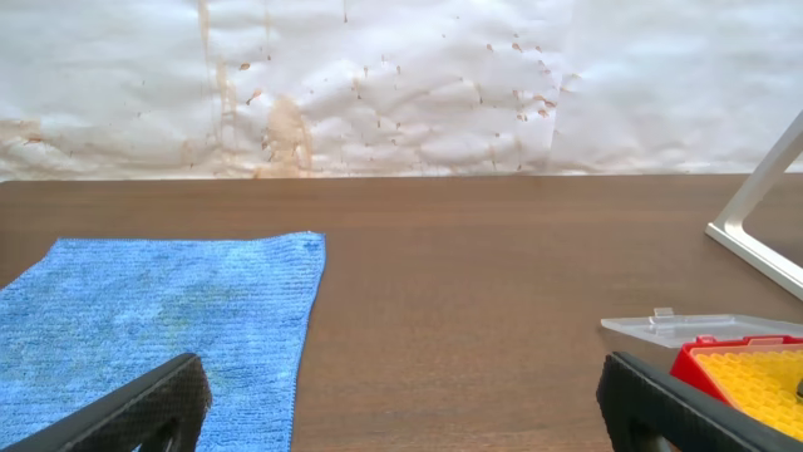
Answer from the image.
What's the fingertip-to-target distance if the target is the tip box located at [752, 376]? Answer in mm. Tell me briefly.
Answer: Something like 276 mm.
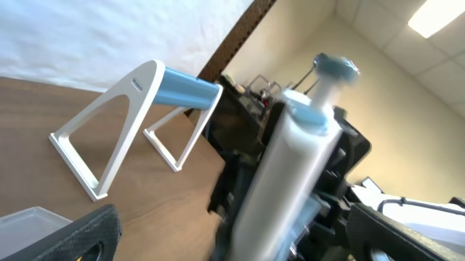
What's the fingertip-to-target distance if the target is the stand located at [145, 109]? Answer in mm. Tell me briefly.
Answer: Something like 348 mm.
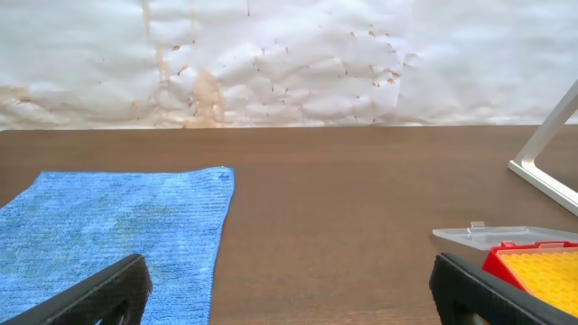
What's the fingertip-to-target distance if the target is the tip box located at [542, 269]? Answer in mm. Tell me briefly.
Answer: Something like 278 mm.
